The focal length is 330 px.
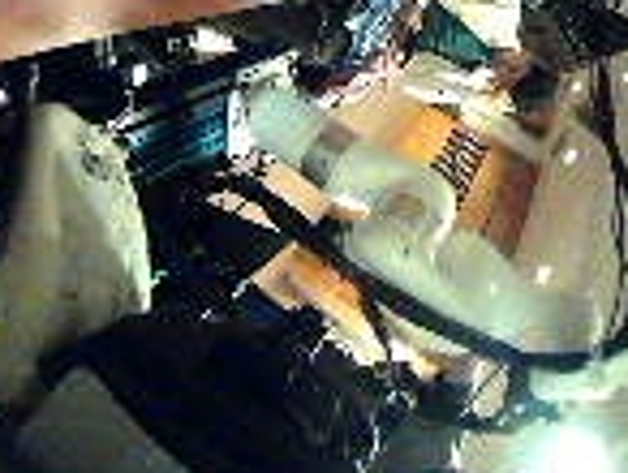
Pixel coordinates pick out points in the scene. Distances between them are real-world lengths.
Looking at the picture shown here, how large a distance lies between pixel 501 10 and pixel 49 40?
4.108 ft

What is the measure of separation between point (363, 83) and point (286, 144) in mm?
577

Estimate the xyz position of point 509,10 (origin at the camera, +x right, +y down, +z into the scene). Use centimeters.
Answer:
(72.1, -68.1, 84.8)

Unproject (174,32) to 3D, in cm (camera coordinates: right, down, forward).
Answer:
(-17.0, -22.4, 31.0)

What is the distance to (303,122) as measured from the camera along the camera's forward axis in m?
0.426

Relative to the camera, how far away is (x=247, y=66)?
15.15 inches

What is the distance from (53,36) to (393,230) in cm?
37.1

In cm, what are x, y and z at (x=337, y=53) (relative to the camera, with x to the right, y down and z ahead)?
(7.5, -50.1, 82.4)

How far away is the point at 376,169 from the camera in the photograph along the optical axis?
1.328ft

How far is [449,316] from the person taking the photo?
15.66 inches

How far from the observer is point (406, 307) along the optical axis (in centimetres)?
41.7

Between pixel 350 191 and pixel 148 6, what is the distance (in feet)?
1.028

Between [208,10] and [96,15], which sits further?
[208,10]

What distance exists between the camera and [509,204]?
5.174 meters

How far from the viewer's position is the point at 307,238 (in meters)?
0.401

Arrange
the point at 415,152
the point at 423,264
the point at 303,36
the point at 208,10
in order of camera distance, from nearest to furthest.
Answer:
the point at 208,10
the point at 423,264
the point at 303,36
the point at 415,152

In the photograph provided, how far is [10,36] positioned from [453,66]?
1.305 m

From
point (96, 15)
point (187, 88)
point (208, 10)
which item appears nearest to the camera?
point (96, 15)

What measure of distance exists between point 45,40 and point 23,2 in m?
0.031

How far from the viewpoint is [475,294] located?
38.5 centimetres

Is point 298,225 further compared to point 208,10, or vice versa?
point 298,225

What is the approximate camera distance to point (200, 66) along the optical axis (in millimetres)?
358

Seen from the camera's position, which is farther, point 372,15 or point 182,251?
point 372,15
